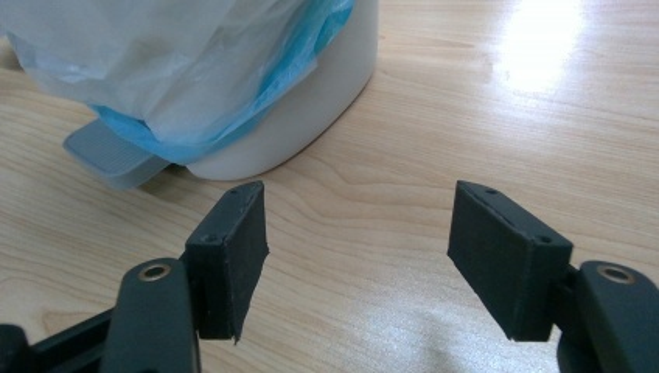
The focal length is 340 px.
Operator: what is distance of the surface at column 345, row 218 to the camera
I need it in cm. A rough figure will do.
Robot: 17 cm
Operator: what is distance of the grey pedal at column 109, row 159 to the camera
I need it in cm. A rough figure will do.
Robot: 18 cm
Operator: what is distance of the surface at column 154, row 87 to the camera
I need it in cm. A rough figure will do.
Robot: 14 cm
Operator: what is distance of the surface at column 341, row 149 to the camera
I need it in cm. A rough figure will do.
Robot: 20 cm
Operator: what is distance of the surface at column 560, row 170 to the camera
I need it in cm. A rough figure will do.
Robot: 17 cm
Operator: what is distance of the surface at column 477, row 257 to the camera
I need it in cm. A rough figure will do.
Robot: 8 cm
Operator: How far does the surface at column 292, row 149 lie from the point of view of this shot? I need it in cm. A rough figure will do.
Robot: 20 cm
